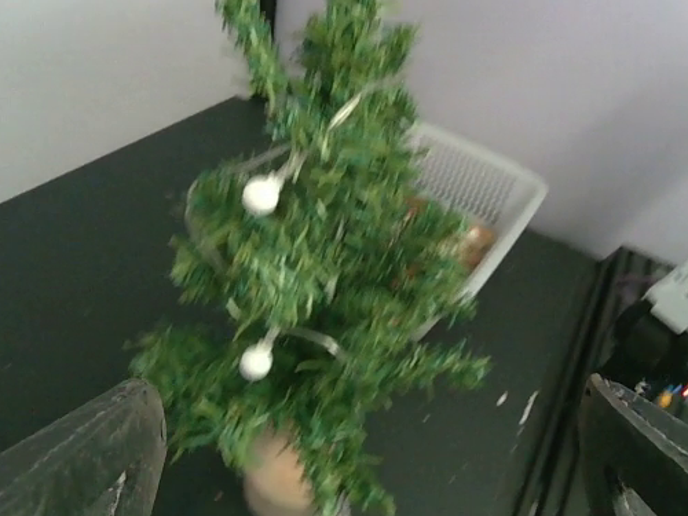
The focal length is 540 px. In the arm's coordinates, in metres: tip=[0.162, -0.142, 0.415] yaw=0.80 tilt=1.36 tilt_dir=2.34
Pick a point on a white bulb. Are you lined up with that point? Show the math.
White bulb: at (255, 363)
Where the gripper would land if it went straight down: below the image
Offset right in the image ≈ -0.041 m
Offset up in the image ≈ 0.117 m
Image right, in the arm's axes = (cos(yaw), sin(yaw)) = (cos(0.80), sin(0.80)) = (0.697, 0.717)
Image up, in the arm's axes = (-sin(yaw), cos(yaw)) = (-0.717, 0.697)
Move = offset right × image right + offset up × image up = -0.041 × (0.697, 0.717) + 0.117 × (-0.717, 0.697) = (-0.112, 0.052) m
Target = tip + move = (0.162, -0.142) + (-0.112, 0.052) = (0.050, -0.090) m
Length of the move = √((-0.112)² + 0.052²) = 0.123 m
Lined up (within 0.02 m)? 0.123 ≥ 0.02, so no
